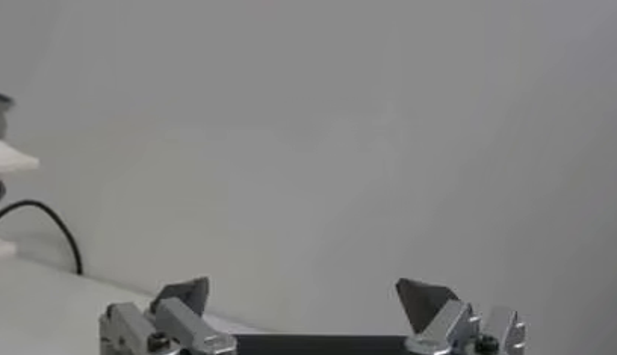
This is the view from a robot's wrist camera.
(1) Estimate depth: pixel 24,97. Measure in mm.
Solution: That's 624 millimetres.
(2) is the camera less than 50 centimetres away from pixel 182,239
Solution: no
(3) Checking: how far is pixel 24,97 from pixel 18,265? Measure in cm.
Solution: I'd say 21.7 centimetres.
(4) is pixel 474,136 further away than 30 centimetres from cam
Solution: yes
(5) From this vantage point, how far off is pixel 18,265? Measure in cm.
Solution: Estimated at 61.2 centimetres.
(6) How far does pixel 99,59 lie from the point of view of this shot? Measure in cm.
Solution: About 60.3 centimetres.
